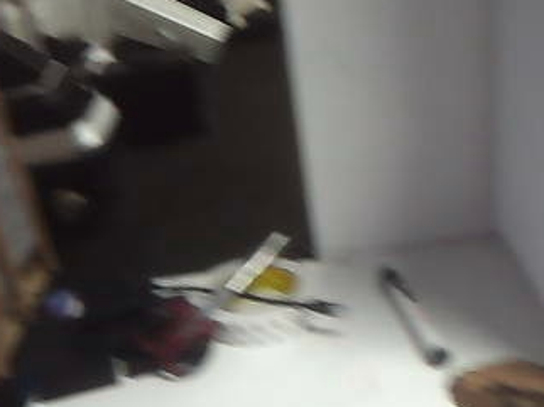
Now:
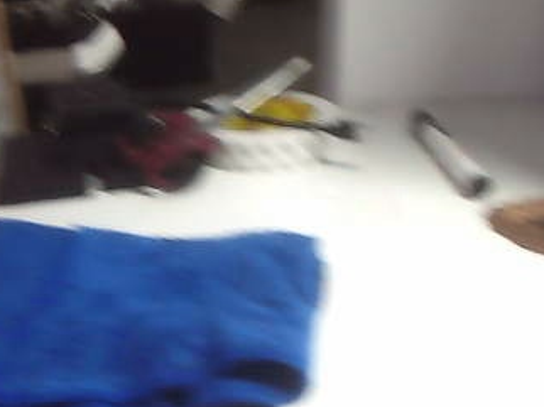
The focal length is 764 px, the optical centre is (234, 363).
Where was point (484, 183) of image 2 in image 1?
[443, 354]
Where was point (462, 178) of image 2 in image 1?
[426, 347]
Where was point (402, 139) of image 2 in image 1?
[374, 297]
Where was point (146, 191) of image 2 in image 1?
[164, 376]
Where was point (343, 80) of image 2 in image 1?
[320, 237]
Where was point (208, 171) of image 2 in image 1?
[214, 347]
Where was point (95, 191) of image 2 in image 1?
[122, 378]
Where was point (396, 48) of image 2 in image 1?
[364, 205]
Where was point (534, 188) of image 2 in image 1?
[487, 351]
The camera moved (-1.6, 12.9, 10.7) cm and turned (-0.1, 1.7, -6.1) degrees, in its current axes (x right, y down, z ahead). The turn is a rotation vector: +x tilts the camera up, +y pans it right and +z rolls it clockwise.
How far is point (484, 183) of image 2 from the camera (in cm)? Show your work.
Same point in image 1: (443, 354)
Lens distortion: small
Corrected for the turn = (443, 354) rotated by (0.1, -1.7, 6.1) degrees = (419, 374)
Shift in y = 374 - 183 = 191 px
Pixels from centre = 374 - 363 = 11 px
Depth = (focal length * move down - pixels from centre * move ahead) / shift = (764 * 12.9 - 11 * 10.7) / 191 = (9855.6 - 117.7) / 191 = 9737.9 / 191 = 51.0 cm
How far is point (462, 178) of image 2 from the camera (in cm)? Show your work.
Same point in image 1: (426, 347)
Lens distortion: small
Corrected for the turn = (426, 347) rotated by (0.1, -1.7, 6.1) degrees = (403, 365)
Shift in y = 365 - 178 = 187 px
Pixels from centre = 365 - 363 = 2 px
Depth = (focal length * move down - pixels from centre * move ahead) / shift = (764 * 12.9 - 2 * 10.7) / 187 = (9855.6 - 21.4) / 187 = 9834.2 / 187 = 52.6 cm
